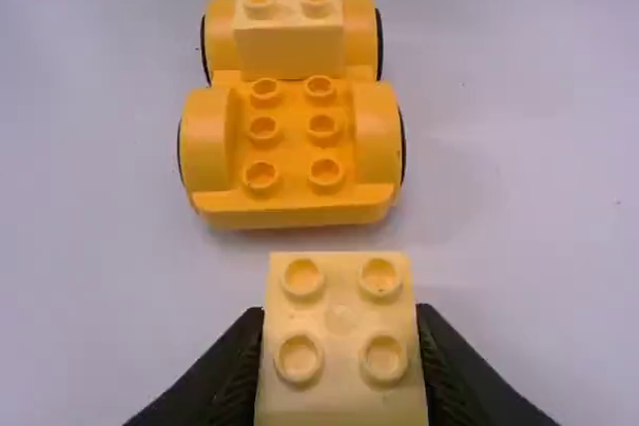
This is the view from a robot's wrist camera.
how far ahead along the gripper direction is the studded yellow block at x=303, y=152
Reply in plain English.

Something like 0.033 m.

need to line the fingers up with the studded yellow block at x=303, y=152, which way, left or right? Reply in plain English.

Left.

